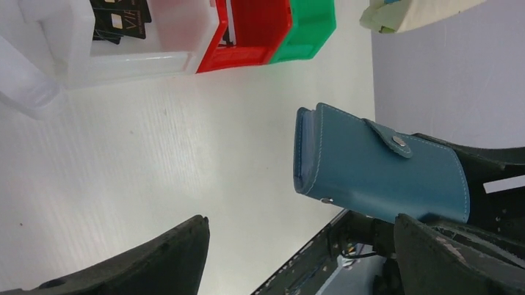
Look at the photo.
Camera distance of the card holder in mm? 180
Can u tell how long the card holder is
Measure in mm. 111
